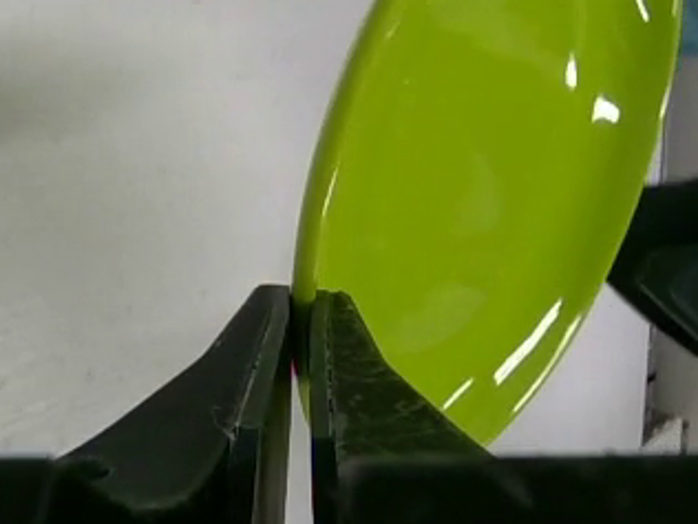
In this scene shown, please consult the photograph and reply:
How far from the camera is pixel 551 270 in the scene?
0.217m

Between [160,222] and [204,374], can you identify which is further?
[160,222]

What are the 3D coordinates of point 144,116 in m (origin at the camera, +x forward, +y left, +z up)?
(0.300, 0.072, 0.051)

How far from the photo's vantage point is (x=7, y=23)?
0.839ft

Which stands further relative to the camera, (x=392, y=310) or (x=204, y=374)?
(x=392, y=310)

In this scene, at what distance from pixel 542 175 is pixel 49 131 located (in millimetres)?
159

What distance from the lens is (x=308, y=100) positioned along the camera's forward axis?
0.362 metres

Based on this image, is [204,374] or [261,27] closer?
[204,374]

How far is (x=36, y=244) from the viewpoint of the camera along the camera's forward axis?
277 millimetres

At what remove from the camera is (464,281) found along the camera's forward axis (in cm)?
19.9

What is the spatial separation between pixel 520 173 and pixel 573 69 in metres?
0.027

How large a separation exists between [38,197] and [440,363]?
147 millimetres

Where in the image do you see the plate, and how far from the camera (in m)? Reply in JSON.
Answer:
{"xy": [504, 133], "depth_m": 0.190}

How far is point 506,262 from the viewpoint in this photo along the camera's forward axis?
0.206 metres

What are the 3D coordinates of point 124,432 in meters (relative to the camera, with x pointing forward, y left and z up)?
(0.087, 0.022, -0.017)

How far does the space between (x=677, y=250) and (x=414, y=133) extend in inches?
4.73

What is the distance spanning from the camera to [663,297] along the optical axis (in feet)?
0.828

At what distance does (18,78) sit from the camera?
262 mm
